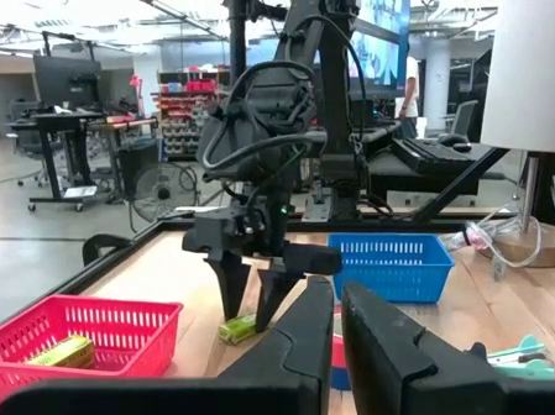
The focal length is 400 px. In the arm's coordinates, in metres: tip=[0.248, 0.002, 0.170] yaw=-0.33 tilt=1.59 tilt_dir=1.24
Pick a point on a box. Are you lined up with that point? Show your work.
Box: at (236, 327)
Where the gripper would land if lowered straight down: below the image
Gap right in the image ≈ -0.086 m
Gap up in the image ≈ 0.281 m
Image right, in the arm's axes = (cos(yaw), sin(yaw)) = (cos(-0.33), sin(-0.33)) = (0.946, -0.324)
Image up, in the arm's axes = (-sin(yaw), cos(yaw)) = (0.324, 0.946)
Move = gap right * image right + gap up * image up = -0.086 * (0.946, -0.324) + 0.281 * (0.324, 0.946) = (0.010, 0.294) m
New position = tip + move = (0.248, 0.002) + (0.010, 0.294) = (0.258, 0.296) m
Length of the move = sqrt(0.010^2 + 0.294^2) = 0.294 m
Lined up (within 0.02 m)? 0.294 >= 0.02, so no
